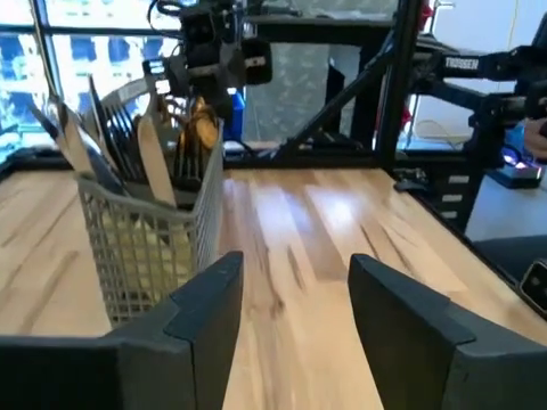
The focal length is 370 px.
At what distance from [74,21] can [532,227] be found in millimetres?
3439

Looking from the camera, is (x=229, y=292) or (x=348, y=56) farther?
(x=348, y=56)

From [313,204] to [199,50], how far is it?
0.29 meters

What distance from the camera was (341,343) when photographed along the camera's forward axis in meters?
0.35

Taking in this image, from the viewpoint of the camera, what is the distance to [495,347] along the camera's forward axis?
2.26 inches

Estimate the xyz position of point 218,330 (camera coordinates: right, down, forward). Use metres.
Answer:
(-0.011, 0.026, 0.074)

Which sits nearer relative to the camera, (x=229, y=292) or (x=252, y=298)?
(x=229, y=292)

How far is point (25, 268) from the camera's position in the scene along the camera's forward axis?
1.398 feet

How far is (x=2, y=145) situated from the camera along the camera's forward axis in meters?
2.83

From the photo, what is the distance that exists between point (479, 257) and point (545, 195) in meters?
2.50

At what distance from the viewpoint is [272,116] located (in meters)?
2.46

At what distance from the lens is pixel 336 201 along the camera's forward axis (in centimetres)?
62.6

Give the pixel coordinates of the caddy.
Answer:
(141, 262)

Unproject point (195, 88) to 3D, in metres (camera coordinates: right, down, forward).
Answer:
(-0.110, -0.163, 0.513)

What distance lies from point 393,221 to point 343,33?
2.023ft

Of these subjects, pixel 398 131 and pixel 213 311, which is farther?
pixel 398 131

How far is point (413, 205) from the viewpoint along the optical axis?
0.63m

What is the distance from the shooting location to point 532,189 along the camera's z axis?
2540mm
